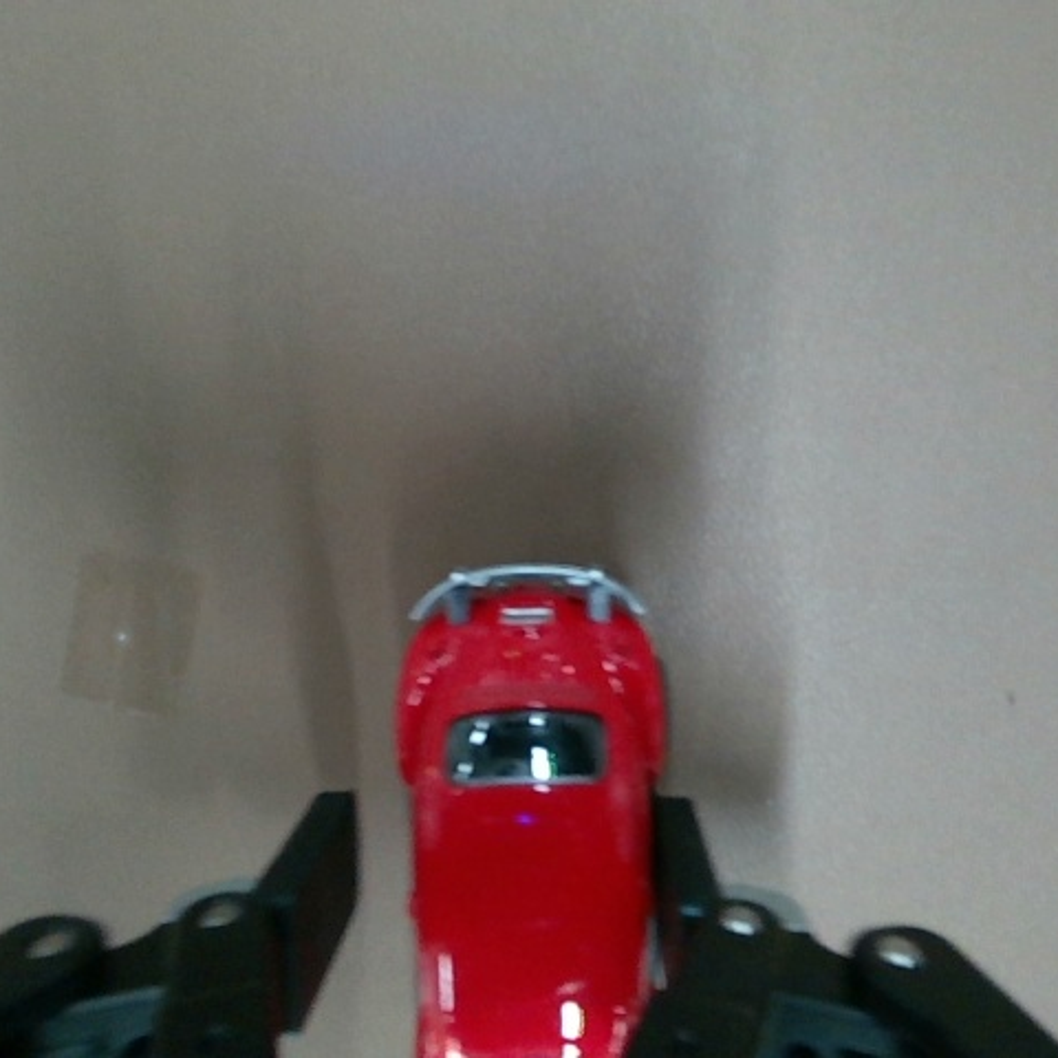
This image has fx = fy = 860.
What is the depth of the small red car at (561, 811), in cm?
13.1
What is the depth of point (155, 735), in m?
0.158
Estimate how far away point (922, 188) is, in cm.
14.8
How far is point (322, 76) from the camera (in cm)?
14.5
